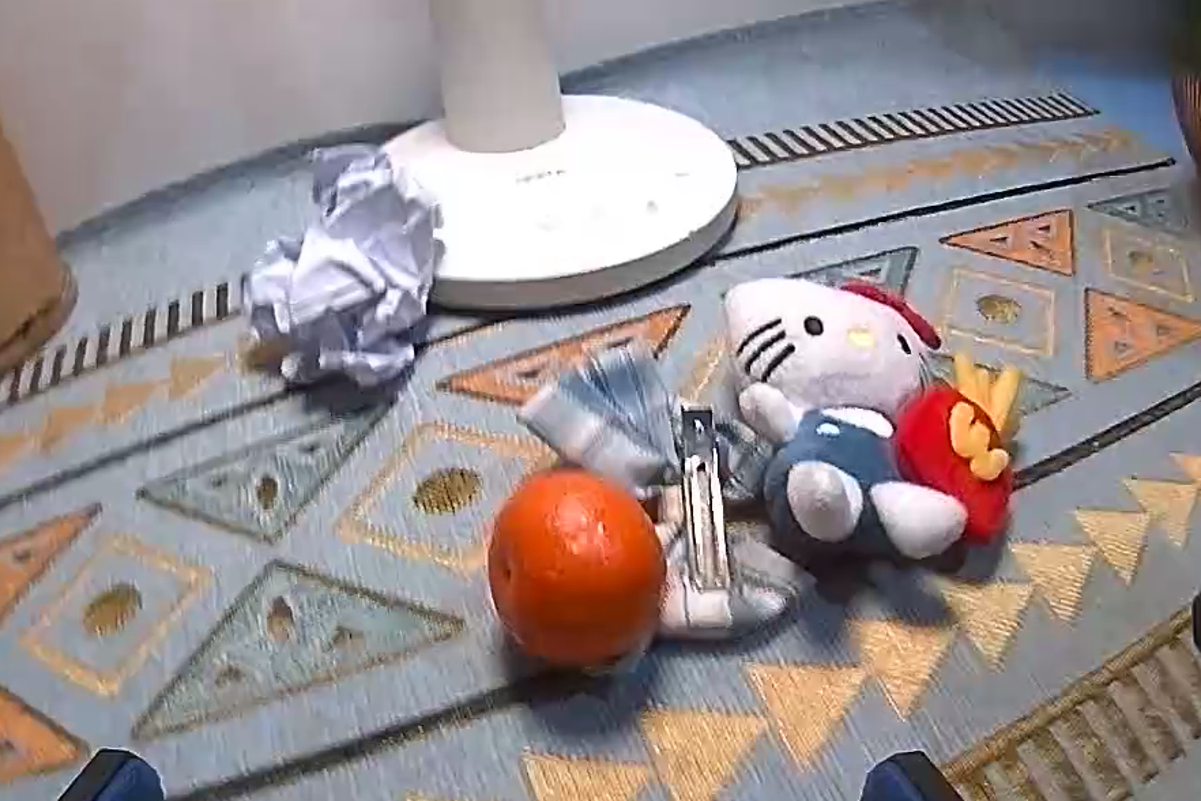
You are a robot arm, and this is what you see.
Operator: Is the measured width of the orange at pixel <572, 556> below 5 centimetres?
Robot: yes
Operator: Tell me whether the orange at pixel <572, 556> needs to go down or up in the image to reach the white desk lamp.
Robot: up
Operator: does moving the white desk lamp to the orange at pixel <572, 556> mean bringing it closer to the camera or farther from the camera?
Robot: closer
